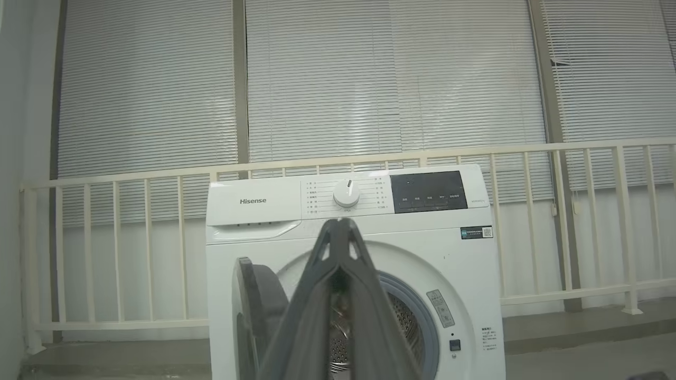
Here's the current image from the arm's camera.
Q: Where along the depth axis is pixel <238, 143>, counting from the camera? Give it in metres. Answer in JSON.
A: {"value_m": 1.22}
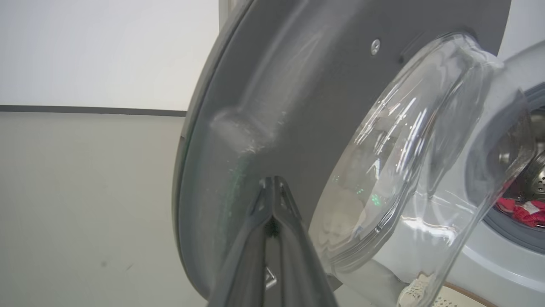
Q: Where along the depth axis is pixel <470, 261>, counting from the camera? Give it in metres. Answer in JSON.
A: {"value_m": 0.43}
